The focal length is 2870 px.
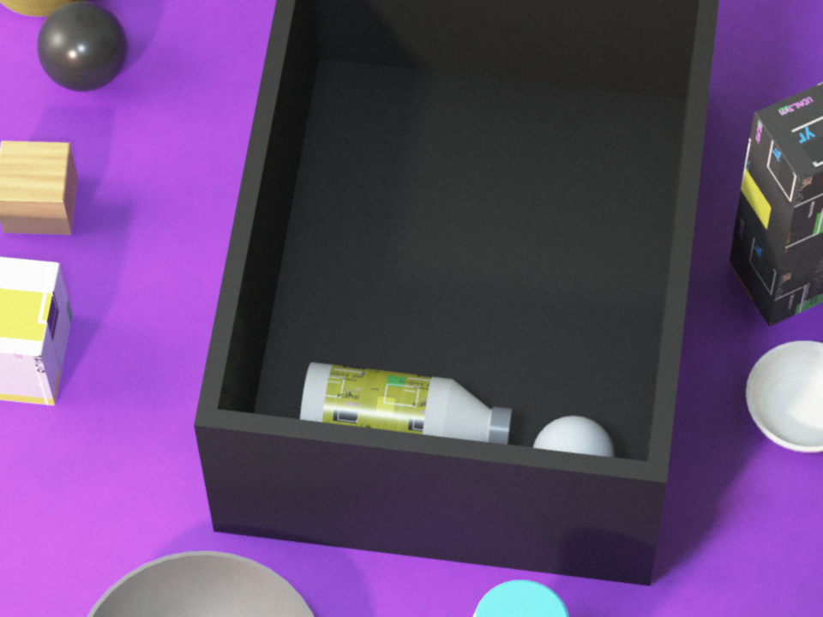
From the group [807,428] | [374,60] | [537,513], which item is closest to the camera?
[537,513]

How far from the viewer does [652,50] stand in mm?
2068

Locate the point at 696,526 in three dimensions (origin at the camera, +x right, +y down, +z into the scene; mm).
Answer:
(195, 149, 1963)

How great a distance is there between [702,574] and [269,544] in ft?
0.968

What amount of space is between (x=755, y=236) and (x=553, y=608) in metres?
0.342

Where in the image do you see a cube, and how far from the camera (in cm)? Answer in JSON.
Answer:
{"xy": [37, 188], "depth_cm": 203.8}

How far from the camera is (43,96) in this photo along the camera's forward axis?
2.132 meters

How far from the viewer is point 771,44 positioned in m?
2.144

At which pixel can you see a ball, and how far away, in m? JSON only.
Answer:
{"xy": [81, 46], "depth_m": 2.079}

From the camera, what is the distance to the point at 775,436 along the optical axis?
6.446 feet

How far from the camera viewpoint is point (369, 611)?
6.356 ft

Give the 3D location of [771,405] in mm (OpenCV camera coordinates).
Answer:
(250, 68, 2000)

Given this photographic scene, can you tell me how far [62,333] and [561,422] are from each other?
35.8cm

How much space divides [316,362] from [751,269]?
0.313 metres

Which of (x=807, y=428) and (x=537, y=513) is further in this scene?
(x=807, y=428)

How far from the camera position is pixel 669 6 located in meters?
2.016

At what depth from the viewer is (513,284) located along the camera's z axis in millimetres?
2049

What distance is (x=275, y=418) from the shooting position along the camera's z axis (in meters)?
1.817
